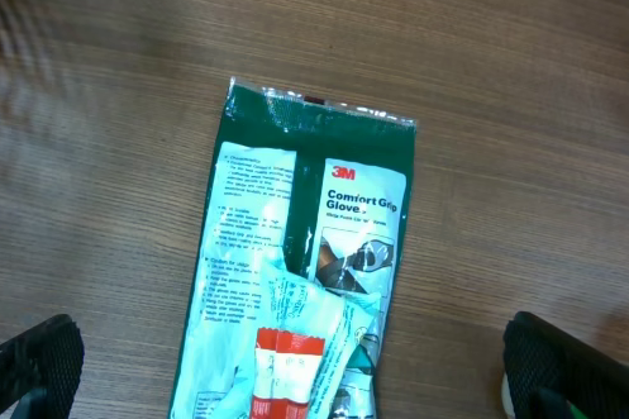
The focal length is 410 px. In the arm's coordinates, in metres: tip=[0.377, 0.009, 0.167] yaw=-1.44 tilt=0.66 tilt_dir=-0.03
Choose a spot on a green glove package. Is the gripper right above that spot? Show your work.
Green glove package: pixel (304, 224)
Where the gripper would land: (264, 299)
Offset right in the image ~ 0.026 m
Offset up in the image ~ 0.045 m
Image right, in the arm's axes = (cos(yaw), sin(yaw)) = (cos(-1.44), sin(-1.44)) = (0.130, -0.991)
Image up, in the arm's axes = (-sin(yaw), cos(yaw)) = (0.991, 0.130)
Move = offset right * image right + offset up * image up = 0.026 * (0.130, -0.991) + 0.045 * (0.991, 0.130) = (0.048, -0.020) m
Goal = tip + move = (0.377, 0.009) + (0.048, -0.020) = (0.425, -0.011) m
Length of the move = sqrt(0.048**2 + (-0.020)**2) = 0.052 m
Lined up (within 0.02 m)? 0.052 >= 0.02, so no
